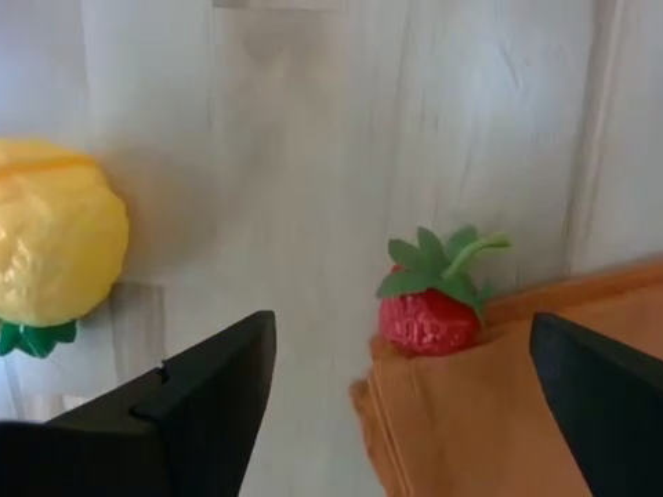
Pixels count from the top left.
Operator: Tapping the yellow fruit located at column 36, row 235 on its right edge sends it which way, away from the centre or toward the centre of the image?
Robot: Away from the centre
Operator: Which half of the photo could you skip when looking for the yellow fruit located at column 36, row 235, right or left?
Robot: Right
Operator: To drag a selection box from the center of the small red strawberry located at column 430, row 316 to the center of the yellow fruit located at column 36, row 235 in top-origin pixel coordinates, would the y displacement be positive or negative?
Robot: Negative
